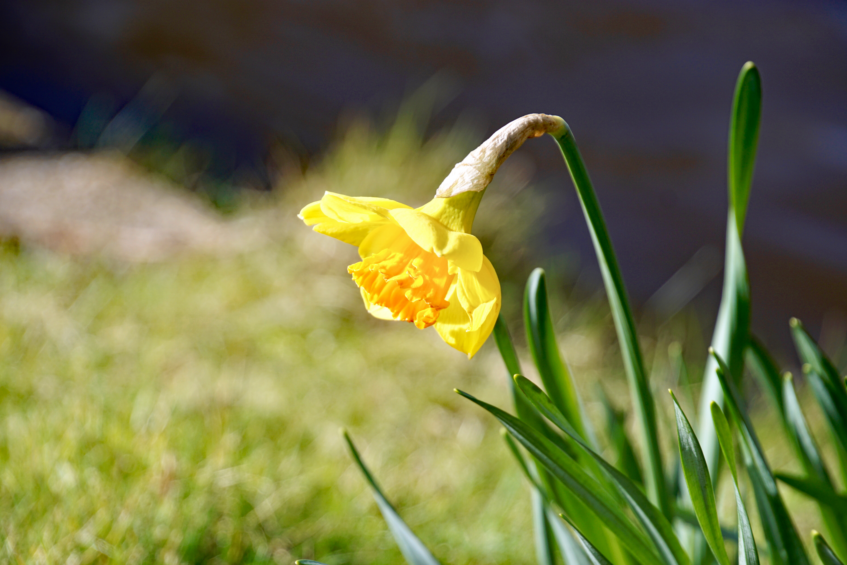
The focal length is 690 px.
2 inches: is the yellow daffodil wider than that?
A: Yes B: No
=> A: Yes
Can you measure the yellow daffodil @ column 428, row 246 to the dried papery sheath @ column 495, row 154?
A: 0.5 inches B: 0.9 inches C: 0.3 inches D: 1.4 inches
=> D: 1.4 inches
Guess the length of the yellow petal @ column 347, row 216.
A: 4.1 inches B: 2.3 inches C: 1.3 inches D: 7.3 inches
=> C: 1.3 inches
